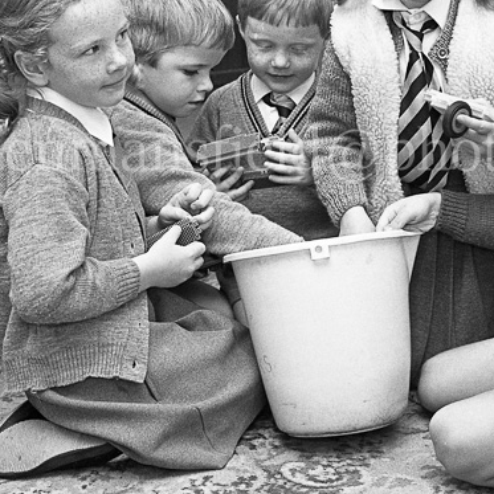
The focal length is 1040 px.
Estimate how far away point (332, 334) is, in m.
1.515
